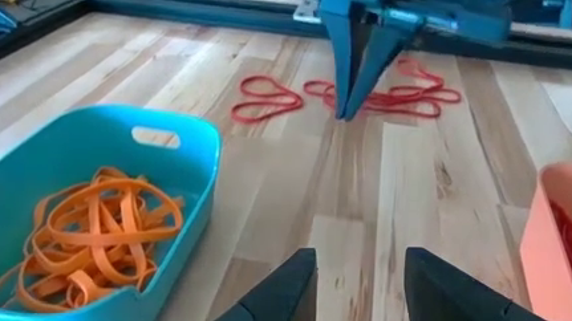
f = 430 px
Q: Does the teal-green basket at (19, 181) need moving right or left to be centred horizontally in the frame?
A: Right.
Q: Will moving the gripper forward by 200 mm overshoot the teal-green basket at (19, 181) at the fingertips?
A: Yes.
